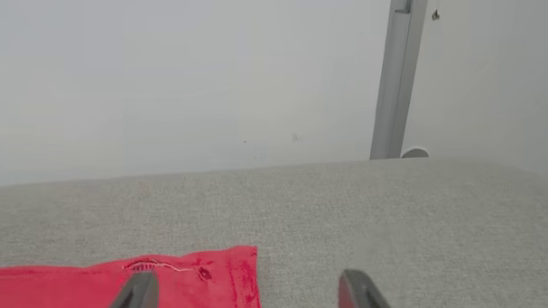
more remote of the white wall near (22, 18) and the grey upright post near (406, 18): grey upright post
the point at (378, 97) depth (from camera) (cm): 58.6
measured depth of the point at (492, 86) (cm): 61.1
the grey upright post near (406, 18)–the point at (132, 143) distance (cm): 36.2
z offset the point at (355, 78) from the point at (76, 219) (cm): 24.4
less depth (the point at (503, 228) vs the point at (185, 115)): point at (503, 228)
